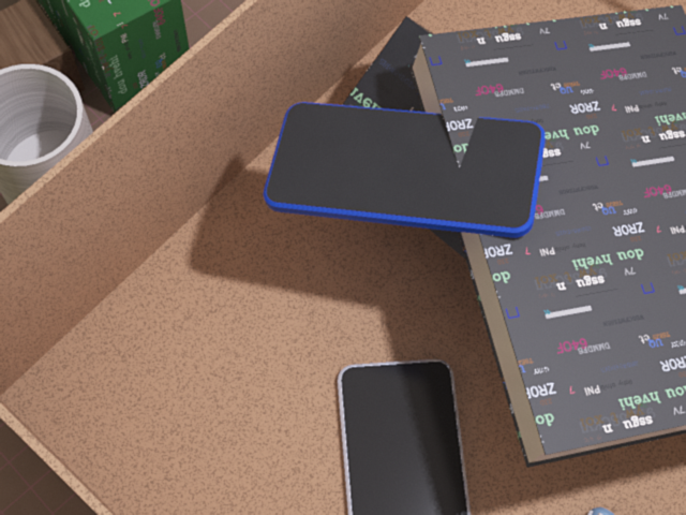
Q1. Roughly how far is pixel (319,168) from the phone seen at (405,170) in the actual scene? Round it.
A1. 5 centimeters

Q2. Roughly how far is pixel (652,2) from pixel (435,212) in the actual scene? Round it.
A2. 34 centimeters

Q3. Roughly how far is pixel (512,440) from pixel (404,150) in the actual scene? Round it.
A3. 20 centimeters

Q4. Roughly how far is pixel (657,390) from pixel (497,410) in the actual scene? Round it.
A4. 15 centimeters

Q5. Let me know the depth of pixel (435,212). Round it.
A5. 54 centimeters

